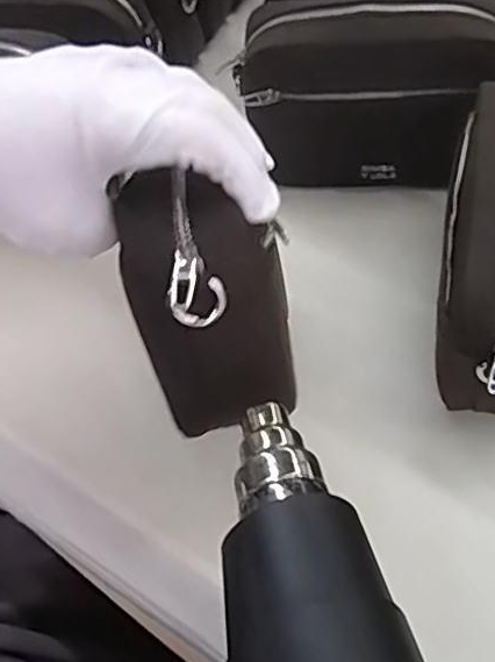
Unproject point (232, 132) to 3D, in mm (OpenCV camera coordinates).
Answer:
(-4, -78, 274)

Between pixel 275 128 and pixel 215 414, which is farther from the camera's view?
pixel 275 128

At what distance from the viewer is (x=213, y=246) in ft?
0.93

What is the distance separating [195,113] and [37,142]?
59 millimetres

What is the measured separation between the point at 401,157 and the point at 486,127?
0.13m

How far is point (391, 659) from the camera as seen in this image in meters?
0.19

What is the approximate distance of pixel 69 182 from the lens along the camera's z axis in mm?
276

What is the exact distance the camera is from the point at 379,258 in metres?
0.48

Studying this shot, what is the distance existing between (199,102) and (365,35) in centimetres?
22.2

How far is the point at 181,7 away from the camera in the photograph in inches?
22.89

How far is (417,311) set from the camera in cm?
45.9

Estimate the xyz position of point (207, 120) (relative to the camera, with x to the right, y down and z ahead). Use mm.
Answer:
(-14, -82, 274)

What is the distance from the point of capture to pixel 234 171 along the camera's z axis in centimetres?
27.9

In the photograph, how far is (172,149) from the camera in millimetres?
273

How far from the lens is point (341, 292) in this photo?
47.6 centimetres

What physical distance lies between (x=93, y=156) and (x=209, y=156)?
0.04m

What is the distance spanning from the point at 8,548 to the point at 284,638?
41.1 centimetres

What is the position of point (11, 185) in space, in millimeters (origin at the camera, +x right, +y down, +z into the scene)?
(-86, -53, 271)

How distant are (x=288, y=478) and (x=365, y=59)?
1.051 feet
